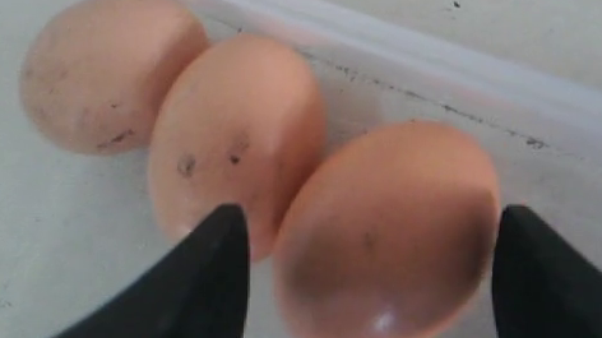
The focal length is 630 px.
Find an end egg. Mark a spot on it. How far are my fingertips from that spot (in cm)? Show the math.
Where the fingertips would meet: pixel (373, 249), depth ≈ 12.0 cm
End egg: pixel (385, 242), depth ≈ 11.4 cm
Forward = object depth - fingertip depth = 11.4 - 12.0 = -0.6 cm
Right of the fingertips ≈ 0.2 cm
Down from the fingertips ≈ -0.3 cm
Distance = √(forward² + right² + down²) = √((-0.6)² + 0.2² + (-0.3)²) = 0.7 cm
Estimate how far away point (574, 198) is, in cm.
14.9
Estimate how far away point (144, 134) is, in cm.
15.2
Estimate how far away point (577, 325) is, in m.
0.08
